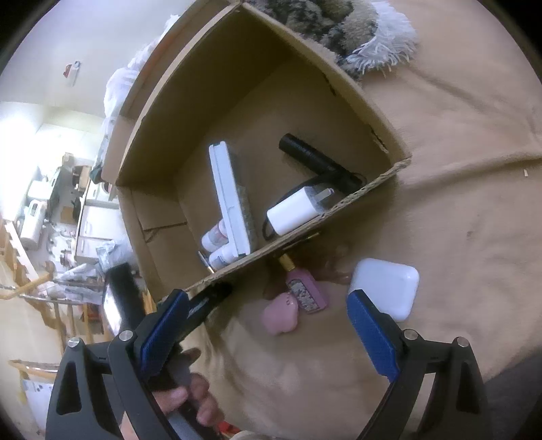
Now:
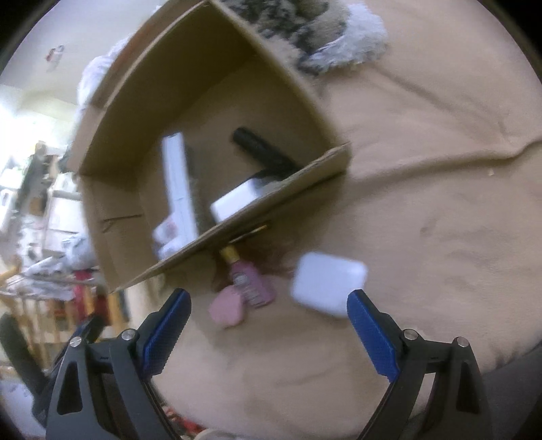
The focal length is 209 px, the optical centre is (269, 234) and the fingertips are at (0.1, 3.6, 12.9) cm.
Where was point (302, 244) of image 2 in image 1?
[357, 249]
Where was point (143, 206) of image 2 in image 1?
[186, 214]
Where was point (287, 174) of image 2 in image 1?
[342, 183]
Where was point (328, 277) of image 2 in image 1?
[382, 282]
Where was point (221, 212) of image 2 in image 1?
[276, 220]
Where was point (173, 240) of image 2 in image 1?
[222, 248]
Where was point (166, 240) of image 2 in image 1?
[214, 247]
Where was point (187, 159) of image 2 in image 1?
[233, 168]
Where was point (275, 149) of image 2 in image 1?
[326, 157]
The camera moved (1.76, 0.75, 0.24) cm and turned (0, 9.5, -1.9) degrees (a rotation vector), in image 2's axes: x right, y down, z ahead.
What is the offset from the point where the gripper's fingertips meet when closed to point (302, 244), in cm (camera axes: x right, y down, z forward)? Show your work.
Match in image 1: (357, 249)
Lens distortion: too large to triangulate
Estimated depth ≈ 17.4 cm
Right of the camera = (x - centre x) · depth / focal length = (302 - 269) · 17.4 / 209 = 2.7 cm
Down from the camera = (y - centre y) · depth / focal length = (244 - 234) · 17.4 / 209 = 0.8 cm
From the fingertips = (right, down, depth) - fingertips = (2.7, 0.8, 17.4) - (0.1, 3.6, 12.9) = (2.6, -2.8, 4.5) cm
Would closing now pinch that exact spot? no
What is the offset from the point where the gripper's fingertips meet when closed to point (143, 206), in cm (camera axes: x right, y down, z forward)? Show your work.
Match in image 1: (186, 214)
Lens distortion: too large to triangulate
Estimated depth ≈ 28.5 cm
Right of the camera ≈ -19.9 cm
Down from the camera ≈ -4.5 cm
From the fingertips = (right, down, depth) - fingertips = (-19.9, -4.5, 28.5) - (0.1, 3.6, 12.9) = (-20.0, -8.1, 15.6) cm
Would closing now pinch that exact spot? no
